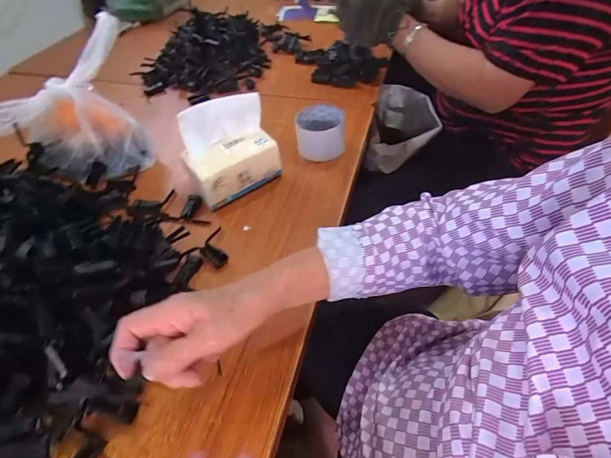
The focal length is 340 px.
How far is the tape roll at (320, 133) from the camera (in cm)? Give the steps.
Edges: (320, 104), (320, 162)
Actual span ~ 10.3 cm
Span in the image = 162 - 104 = 58 px
Distance = focal length * actual span / span in the image = 340 * 10.3 / 58 = 60.4 cm
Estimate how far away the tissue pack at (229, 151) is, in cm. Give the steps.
Edges: (209, 99), (245, 194)
Actual span ~ 15.8 cm
Span in the image = sqrt((245 - 209)**2 + (194 - 99)**2) = 102 px
Distance = focal length * actual span / span in the image = 340 * 15.8 / 102 = 52.7 cm
